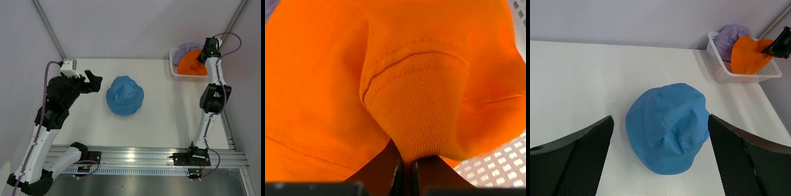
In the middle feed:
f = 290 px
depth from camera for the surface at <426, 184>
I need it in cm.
Its depth is about 8 cm.
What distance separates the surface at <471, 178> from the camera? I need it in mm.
Looks like 259 mm.
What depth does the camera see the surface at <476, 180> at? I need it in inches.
10 in, roughly.
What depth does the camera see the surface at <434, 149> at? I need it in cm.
The surface at <434, 149> sits about 11 cm away.
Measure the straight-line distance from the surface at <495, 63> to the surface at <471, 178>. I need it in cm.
I get 14 cm.
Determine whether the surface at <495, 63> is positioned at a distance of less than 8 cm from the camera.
no
